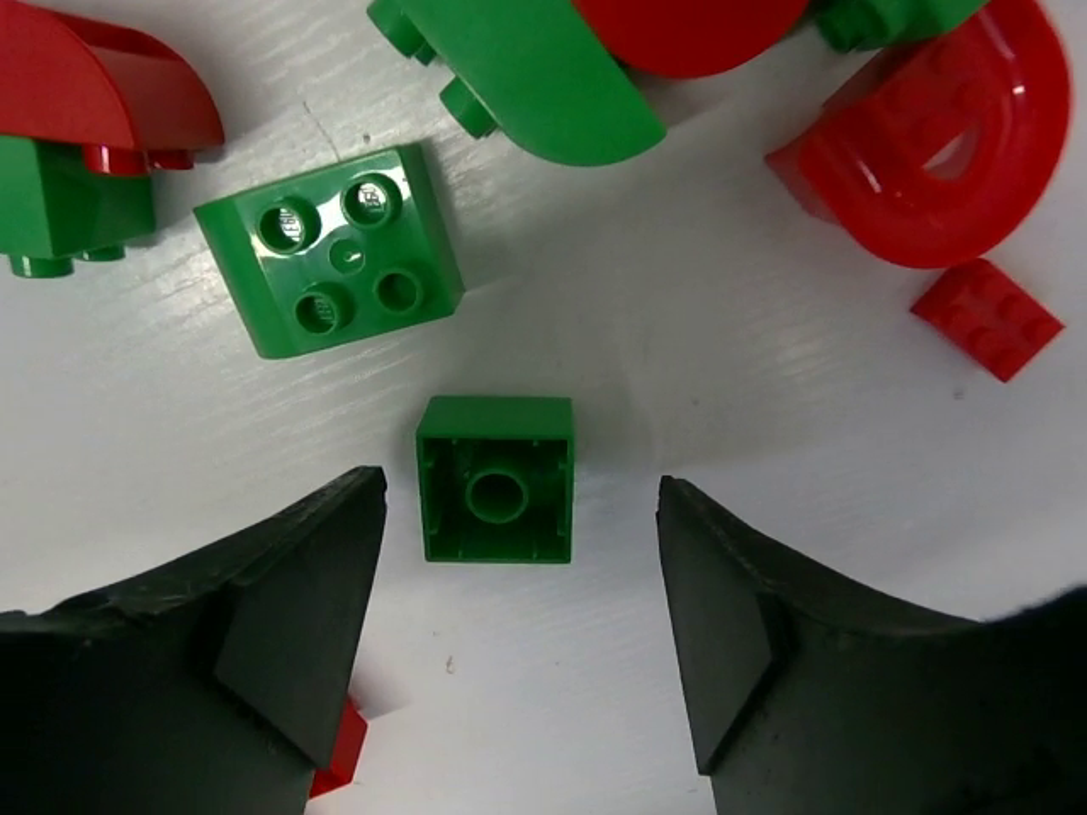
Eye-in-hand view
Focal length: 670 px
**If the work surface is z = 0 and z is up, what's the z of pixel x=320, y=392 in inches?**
0.0 inches

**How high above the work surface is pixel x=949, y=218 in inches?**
0.6 inches

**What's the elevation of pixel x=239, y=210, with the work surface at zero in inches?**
0.7 inches

